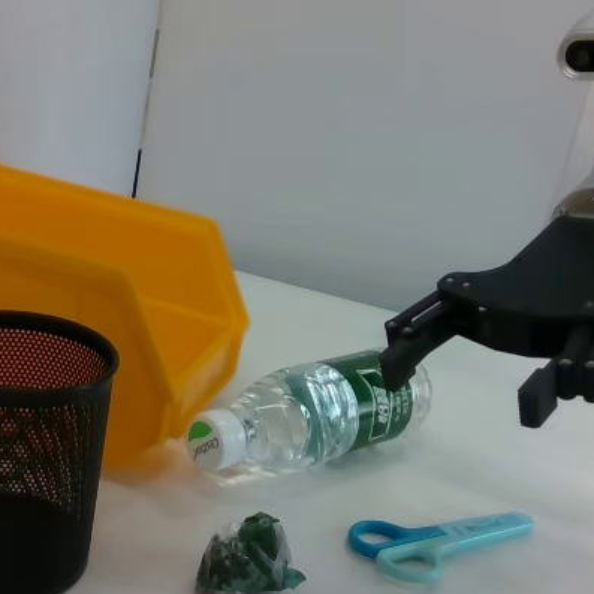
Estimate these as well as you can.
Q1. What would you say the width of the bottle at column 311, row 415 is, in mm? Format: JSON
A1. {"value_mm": 58}

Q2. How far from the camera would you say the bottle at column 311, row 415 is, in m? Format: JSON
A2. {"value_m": 0.511}

